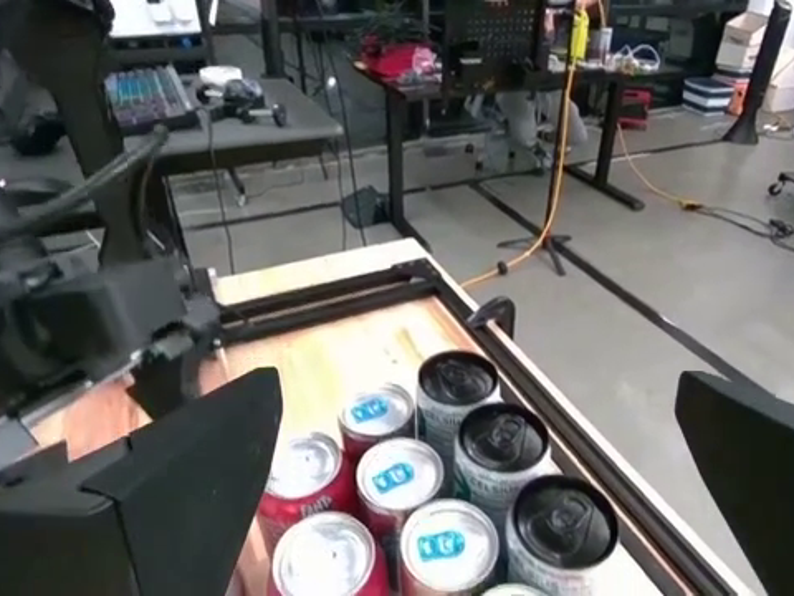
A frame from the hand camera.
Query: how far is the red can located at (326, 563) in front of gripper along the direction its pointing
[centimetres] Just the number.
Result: 11.9
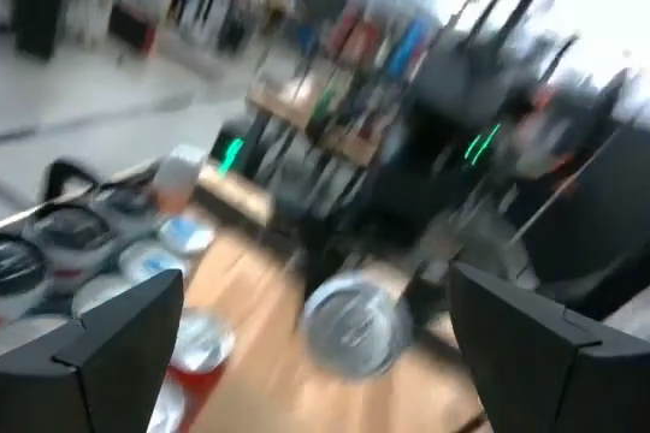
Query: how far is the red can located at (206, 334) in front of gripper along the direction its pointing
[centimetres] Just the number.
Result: 15.5
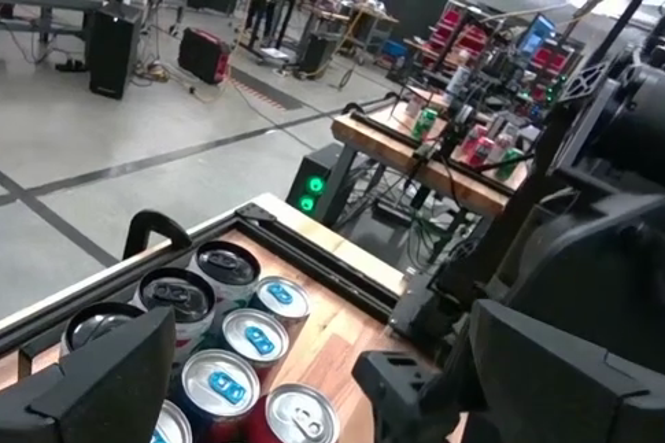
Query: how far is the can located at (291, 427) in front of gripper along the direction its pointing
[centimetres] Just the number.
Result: 14.0
